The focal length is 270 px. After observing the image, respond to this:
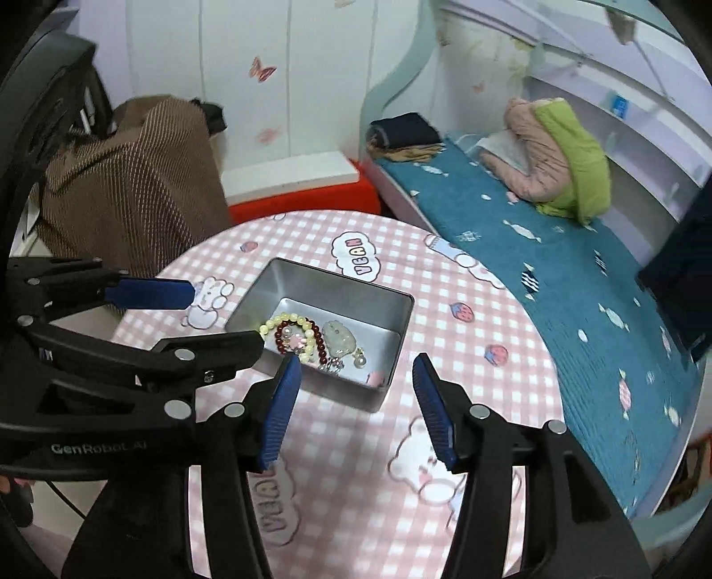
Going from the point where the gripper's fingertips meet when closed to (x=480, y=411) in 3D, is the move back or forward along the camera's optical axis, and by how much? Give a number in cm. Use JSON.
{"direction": "back", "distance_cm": 5.6}

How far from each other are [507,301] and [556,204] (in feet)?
3.479

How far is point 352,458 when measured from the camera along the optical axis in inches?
8.17

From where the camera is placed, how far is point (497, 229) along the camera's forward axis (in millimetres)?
899

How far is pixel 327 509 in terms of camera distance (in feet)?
0.576

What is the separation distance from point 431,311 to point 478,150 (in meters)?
1.362

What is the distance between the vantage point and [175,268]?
34.3 cm

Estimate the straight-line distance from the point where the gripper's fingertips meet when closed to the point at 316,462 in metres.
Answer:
0.140

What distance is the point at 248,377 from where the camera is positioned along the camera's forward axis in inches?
9.90

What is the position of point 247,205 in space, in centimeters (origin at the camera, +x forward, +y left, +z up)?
(105.5, 44.8, 35.2)

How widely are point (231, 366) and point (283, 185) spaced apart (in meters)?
1.133

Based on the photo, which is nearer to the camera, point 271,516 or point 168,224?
point 271,516

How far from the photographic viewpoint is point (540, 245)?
86.4 cm

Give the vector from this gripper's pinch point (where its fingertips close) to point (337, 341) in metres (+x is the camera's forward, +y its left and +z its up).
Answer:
(0.149, 0.018, -0.016)

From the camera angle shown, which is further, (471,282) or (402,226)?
(402,226)

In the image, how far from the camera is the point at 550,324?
24.89 inches

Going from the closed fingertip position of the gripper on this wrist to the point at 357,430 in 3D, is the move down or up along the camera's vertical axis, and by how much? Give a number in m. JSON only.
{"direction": "down", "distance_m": 0.089}

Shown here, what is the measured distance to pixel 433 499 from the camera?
0.181m

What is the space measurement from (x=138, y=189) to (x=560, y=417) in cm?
85.9

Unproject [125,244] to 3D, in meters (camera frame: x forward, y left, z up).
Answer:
(0.538, 0.613, 0.122)

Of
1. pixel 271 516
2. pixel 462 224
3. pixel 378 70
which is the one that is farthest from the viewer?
pixel 378 70

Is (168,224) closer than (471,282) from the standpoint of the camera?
No

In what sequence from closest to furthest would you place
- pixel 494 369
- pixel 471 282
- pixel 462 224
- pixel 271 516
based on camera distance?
pixel 271 516 < pixel 494 369 < pixel 471 282 < pixel 462 224

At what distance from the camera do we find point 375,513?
174 millimetres

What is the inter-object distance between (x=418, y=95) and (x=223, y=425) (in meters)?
1.602

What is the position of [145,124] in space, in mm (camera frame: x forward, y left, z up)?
(452, 538, 425)

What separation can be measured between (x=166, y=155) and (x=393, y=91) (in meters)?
1.134
